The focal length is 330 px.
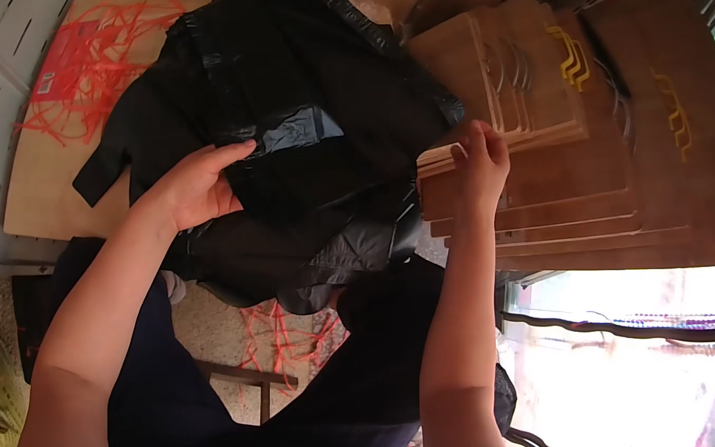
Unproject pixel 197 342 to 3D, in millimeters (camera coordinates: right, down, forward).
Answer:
(-390, 304, 707)

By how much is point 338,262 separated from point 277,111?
18.8cm

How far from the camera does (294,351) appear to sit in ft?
2.618

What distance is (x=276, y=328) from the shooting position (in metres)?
0.786

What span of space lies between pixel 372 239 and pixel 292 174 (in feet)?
0.406

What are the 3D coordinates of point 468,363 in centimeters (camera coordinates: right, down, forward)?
(13.1, 15.5, 33.2)

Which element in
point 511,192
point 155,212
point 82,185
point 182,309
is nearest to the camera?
point 155,212

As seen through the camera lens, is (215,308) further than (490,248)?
Yes

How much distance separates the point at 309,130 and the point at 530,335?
83.9 cm

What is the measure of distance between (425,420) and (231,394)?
0.612m

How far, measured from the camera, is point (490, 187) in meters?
0.348

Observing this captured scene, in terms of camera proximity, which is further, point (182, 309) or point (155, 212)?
point (182, 309)

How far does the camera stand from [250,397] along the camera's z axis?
2.426 feet

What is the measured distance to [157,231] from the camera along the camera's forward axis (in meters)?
0.270

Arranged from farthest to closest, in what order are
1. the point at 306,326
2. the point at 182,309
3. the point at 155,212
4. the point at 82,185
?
1. the point at 306,326
2. the point at 182,309
3. the point at 82,185
4. the point at 155,212

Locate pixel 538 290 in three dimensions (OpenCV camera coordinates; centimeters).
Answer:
(71.5, 25.2, 111.2)

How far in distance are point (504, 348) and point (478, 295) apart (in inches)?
15.55

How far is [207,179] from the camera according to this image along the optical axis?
0.289m

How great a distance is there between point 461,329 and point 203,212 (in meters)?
0.309

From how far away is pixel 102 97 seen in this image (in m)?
0.352

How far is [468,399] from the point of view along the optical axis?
0.310m

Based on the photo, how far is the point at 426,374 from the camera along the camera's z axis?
35.9 centimetres

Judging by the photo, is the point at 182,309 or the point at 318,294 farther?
the point at 182,309
